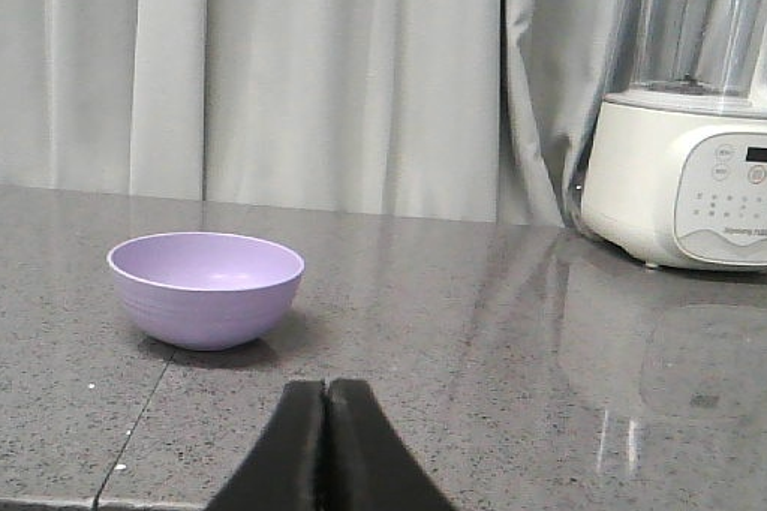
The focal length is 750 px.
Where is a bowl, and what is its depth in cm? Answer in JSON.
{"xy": [201, 291], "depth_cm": 45.7}
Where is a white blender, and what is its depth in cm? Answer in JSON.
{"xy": [697, 174], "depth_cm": 73.9}
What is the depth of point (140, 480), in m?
0.36
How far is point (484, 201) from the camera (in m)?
0.97
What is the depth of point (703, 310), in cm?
68.5
